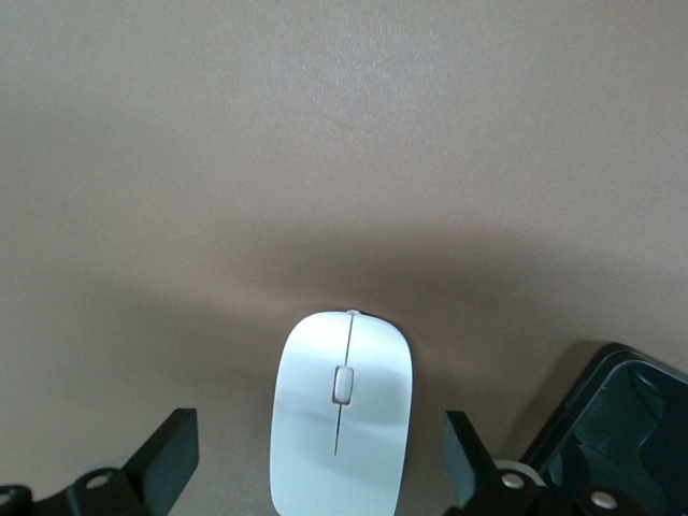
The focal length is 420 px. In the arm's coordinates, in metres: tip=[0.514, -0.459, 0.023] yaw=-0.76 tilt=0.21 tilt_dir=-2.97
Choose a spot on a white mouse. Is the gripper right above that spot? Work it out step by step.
White mouse: pixel (345, 376)
Going straight down, the gripper lands at: (327, 398)
Gap right in the image ≈ 0.008 m
Gap up in the image ≈ 0.009 m
Image right, in the arm's axes = (cos(yaw), sin(yaw)) = (cos(-0.76), sin(-0.76)) = (0.725, -0.689)
Image up, in the arm's axes = (-sin(yaw), cos(yaw)) = (0.689, 0.725)
Move = gap right × image right + gap up × image up = 0.008 × (0.725, -0.689) + 0.009 × (0.689, 0.725) = (0.012, 0.001) m
New position = tip + move = (0.514, -0.459) + (0.012, 0.001) = (0.526, -0.458) m
Length of the move = √(0.012² + 0.001²) = 0.012 m
Lined up (within 0.02 m)? 0.012 < 0.02, so yes
